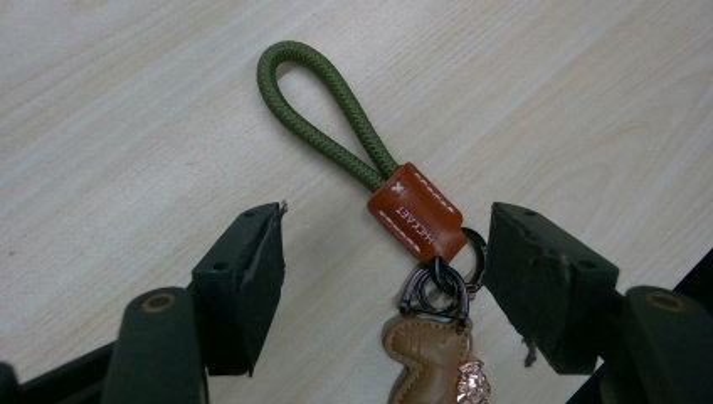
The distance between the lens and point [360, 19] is 149 mm.
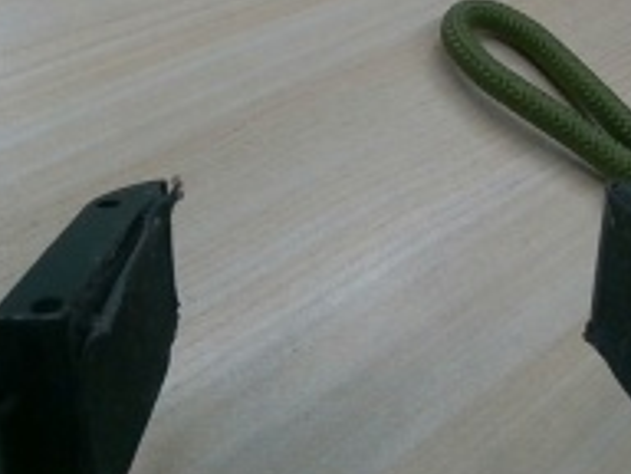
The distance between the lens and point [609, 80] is 184 mm.
